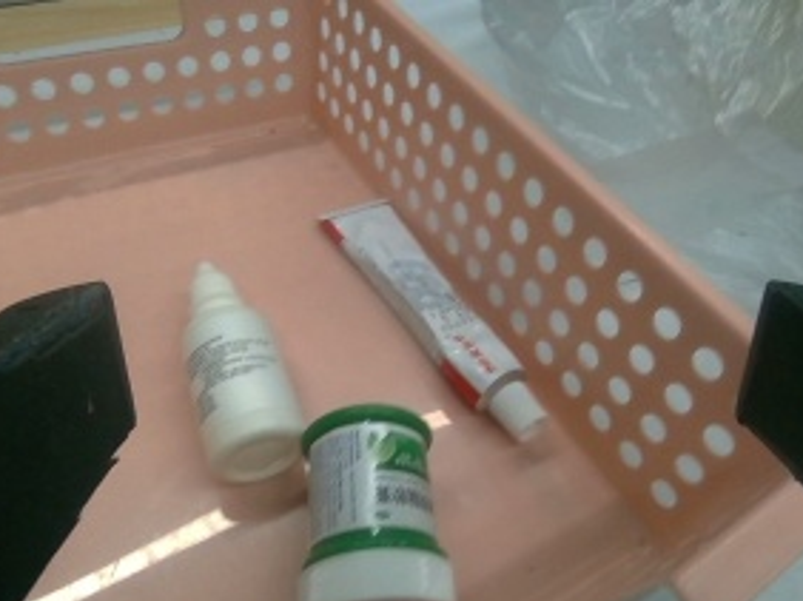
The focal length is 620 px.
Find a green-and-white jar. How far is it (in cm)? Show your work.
Location: (371, 519)
Opposite edges: (311, 521), (434, 521)
Apparent size = 434 - 311 = 123 px
Physical size: about 3.2 cm
Distance = focal length * physical size / apparent size = 620 * 3.2 / 123 = 16.1 cm
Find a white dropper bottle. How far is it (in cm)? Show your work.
Location: (232, 385)
Opposite edges: (190, 382), (281, 359)
Apparent size = sqrt((281 - 190)^2 + (382 - 359)^2) = 94 px
Physical size: about 2.9 cm
Distance = focal length * physical size / apparent size = 620 * 2.9 / 94 = 19.1 cm
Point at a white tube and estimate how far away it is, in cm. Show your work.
Location: (437, 314)
Opposite edges: (414, 338), (460, 300)
Apparent size = sqrt((460 - 414)^2 + (338 - 300)^2) = 60 px
Physical size: about 2.3 cm
Distance = focal length * physical size / apparent size = 620 * 2.3 / 60 = 23.8 cm
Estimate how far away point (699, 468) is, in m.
0.17
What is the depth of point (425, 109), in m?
0.23
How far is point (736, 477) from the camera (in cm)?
16.2
